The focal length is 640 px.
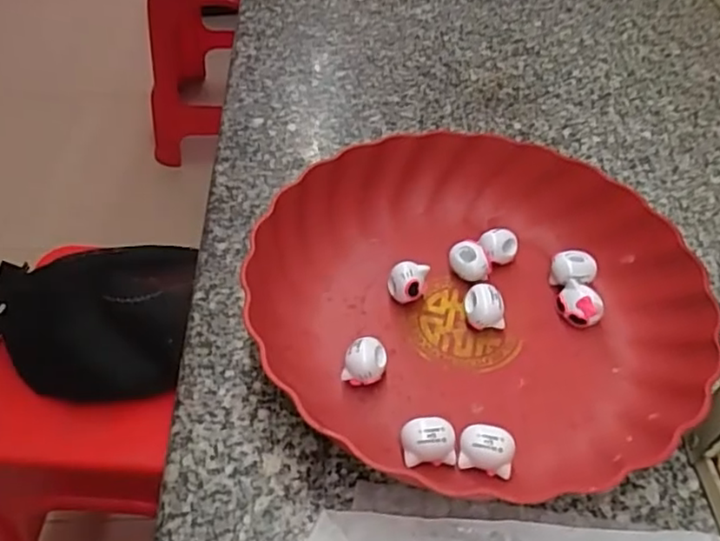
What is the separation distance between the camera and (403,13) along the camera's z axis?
2.178 feet

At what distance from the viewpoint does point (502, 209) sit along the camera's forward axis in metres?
0.440

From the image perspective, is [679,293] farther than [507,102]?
No

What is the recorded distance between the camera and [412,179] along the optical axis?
435mm

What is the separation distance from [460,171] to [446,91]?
0.152 m

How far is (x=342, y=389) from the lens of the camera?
346mm

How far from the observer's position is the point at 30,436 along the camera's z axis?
601mm

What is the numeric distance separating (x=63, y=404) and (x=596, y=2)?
2.282 ft

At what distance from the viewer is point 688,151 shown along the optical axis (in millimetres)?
515

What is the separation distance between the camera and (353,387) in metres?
0.344

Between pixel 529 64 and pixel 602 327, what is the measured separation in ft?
1.021

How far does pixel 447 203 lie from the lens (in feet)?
1.453

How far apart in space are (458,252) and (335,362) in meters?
0.104

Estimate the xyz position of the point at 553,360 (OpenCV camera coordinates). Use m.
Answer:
(0.110, 0.051, 0.369)

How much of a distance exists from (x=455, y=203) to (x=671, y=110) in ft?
0.814

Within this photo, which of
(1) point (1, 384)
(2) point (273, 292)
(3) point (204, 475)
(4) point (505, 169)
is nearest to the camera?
(3) point (204, 475)

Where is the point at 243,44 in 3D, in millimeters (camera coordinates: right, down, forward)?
(-110, -214, 603)

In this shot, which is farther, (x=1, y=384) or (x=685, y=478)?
(x=1, y=384)

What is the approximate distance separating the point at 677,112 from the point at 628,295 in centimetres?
24.9

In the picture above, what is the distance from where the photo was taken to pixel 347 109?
21.09 inches

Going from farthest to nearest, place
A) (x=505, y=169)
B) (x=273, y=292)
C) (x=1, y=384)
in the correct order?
(x=1, y=384), (x=505, y=169), (x=273, y=292)

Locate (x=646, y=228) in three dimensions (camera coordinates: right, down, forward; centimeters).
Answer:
(17.2, -2.5, 39.2)
